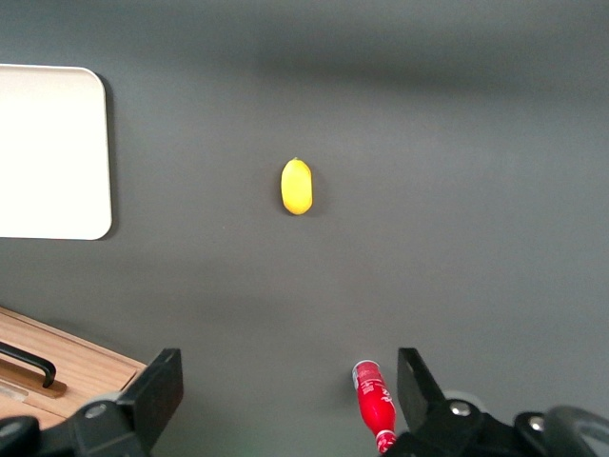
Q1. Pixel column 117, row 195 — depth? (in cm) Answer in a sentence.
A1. In this image, the depth of pixel column 117, row 195 is roughly 59.0 centimetres.

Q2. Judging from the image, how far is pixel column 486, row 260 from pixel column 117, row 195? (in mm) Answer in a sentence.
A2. As the crow flies, pixel column 486, row 260 to pixel column 117, row 195 is 626 millimetres.

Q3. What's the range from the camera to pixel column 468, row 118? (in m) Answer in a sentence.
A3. Relative to the camera, pixel column 468, row 118 sits at a depth of 0.591 metres.

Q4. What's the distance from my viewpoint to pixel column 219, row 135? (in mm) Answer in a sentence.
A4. The camera is separated from pixel column 219, row 135 by 581 millimetres.

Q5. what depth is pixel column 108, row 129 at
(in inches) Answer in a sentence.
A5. Pixel column 108, row 129 appears at a camera distance of 22.6 inches.

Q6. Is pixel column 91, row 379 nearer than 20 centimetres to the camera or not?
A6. no

